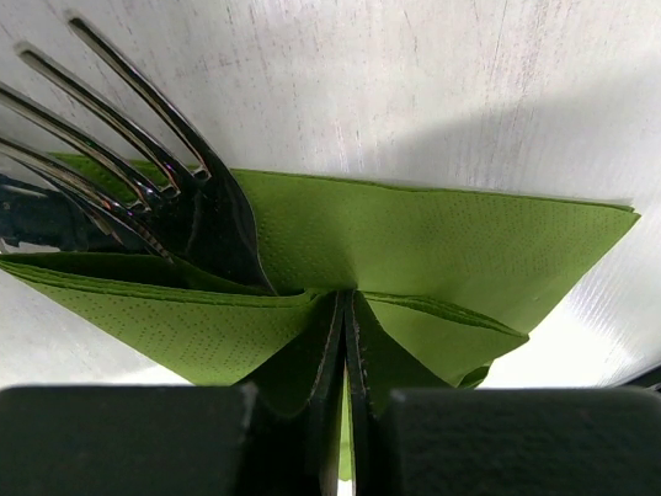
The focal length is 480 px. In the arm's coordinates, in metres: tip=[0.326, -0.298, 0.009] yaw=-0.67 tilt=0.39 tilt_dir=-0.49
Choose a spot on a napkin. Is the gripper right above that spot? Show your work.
Napkin: at (444, 241)
Spot straight below the gripper: (326, 295)
Offset right in the picture ≈ 0.033 m
Offset up in the picture ≈ 0.020 m
Picture right, in the arm's axes = (cos(yaw), sin(yaw)) = (cos(-0.67), sin(-0.67)) = (0.784, -0.621)
Picture up, in the arm's axes = (-sin(yaw), cos(yaw)) = (0.621, 0.784)
Move = offset right * picture right + offset up * picture up = 0.033 * (0.784, -0.621) + 0.020 * (0.621, 0.784) = (0.038, -0.005) m
Goal = tip + move = (0.326, -0.298) + (0.038, -0.005) = (0.364, -0.303) m
Distance to move = sqrt(0.038^2 + (-0.005)^2) = 0.038 m
Lined up (within 0.02 m)? 0.038 >= 0.02, so no
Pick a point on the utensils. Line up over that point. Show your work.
Utensils: at (222, 220)
Spot straight below the gripper: (326, 295)
Offset right in the picture ≈ -0.026 m
Offset up in the picture ≈ 0.049 m
Picture right, in the arm's axes = (cos(yaw), sin(yaw)) = (cos(-0.67), sin(-0.67)) = (0.784, -0.621)
Picture up, in the arm's axes = (-sin(yaw), cos(yaw)) = (0.621, 0.784)
Move = offset right * picture right + offset up * picture up = -0.026 * (0.784, -0.621) + 0.049 * (0.621, 0.784) = (0.010, 0.055) m
Goal = tip + move = (0.326, -0.298) + (0.010, 0.055) = (0.336, -0.243) m
Distance to move = sqrt(0.010^2 + 0.055^2) = 0.056 m
Lined up before moving (within 0.02 m)? 0.056 >= 0.02, so no
